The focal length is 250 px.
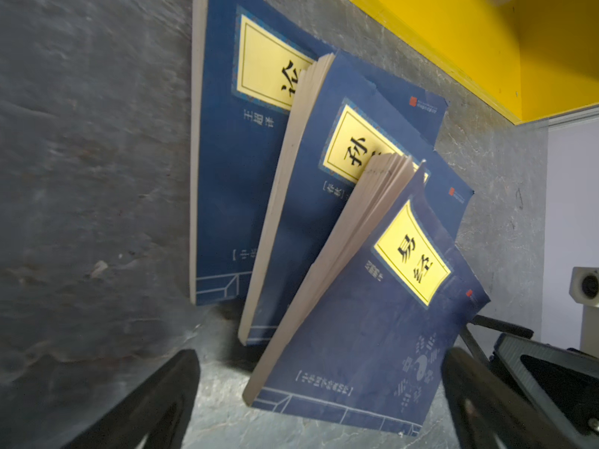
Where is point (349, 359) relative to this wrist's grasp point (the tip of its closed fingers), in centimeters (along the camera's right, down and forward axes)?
(2.4, 2.2, 4.9)

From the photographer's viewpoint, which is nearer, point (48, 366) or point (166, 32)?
point (48, 366)

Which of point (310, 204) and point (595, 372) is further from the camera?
point (595, 372)

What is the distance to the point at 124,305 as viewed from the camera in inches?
4.07

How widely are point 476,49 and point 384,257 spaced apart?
312 mm

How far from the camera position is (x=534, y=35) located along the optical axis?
38.4 cm

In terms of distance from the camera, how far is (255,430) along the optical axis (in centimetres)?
13.5

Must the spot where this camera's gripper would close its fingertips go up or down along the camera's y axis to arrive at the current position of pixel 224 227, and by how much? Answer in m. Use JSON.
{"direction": "up", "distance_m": 0.048}

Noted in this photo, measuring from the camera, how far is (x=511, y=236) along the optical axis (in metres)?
0.40

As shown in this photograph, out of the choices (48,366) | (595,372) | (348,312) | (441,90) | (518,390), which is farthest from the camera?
(441,90)

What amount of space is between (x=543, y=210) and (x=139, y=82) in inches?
31.18

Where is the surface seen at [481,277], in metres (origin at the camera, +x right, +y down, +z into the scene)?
(0.240, 0.064, 0.317)

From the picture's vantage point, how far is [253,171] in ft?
0.39

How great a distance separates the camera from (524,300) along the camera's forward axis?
0.45 m

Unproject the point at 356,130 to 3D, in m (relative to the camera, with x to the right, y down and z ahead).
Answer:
(0.030, -0.046, 0.130)

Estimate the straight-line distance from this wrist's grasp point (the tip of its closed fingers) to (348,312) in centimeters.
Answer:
4.4

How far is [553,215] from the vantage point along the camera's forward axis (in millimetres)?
576

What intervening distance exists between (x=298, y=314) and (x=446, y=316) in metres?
0.15

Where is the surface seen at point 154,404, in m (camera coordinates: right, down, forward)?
(-0.041, 0.048, 0.075)

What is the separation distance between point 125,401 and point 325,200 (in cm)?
10.0

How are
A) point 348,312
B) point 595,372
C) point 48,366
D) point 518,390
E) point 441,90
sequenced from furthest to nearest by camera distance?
1. point 441,90
2. point 518,390
3. point 595,372
4. point 348,312
5. point 48,366

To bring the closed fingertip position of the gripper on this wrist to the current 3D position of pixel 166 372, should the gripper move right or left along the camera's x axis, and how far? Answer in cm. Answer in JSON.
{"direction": "left", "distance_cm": 4.7}

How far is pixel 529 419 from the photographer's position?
59 mm

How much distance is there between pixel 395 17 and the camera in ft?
0.63

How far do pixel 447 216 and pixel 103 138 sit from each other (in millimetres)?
225

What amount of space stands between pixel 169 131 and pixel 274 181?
0.05m
